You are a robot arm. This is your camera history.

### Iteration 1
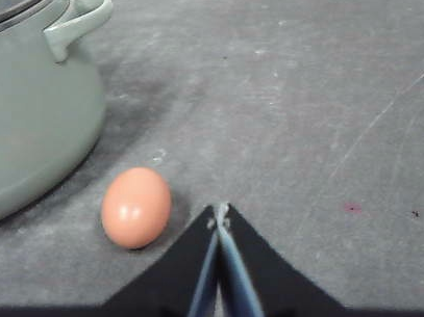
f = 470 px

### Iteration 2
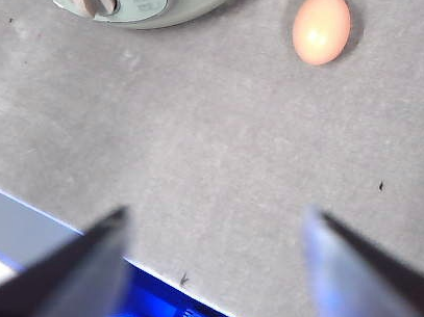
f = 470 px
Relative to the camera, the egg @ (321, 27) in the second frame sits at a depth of 14 inches.
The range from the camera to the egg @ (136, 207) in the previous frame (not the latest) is 11 inches.
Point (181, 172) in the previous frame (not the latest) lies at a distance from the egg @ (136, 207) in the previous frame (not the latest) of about 3 inches.
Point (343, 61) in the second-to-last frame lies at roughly 18 inches from the camera.
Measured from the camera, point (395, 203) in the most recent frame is 13 inches away.
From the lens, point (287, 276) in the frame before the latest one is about 4 inches away.
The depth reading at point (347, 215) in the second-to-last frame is 12 inches.
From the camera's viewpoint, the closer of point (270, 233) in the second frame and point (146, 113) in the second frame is point (270, 233) in the second frame.
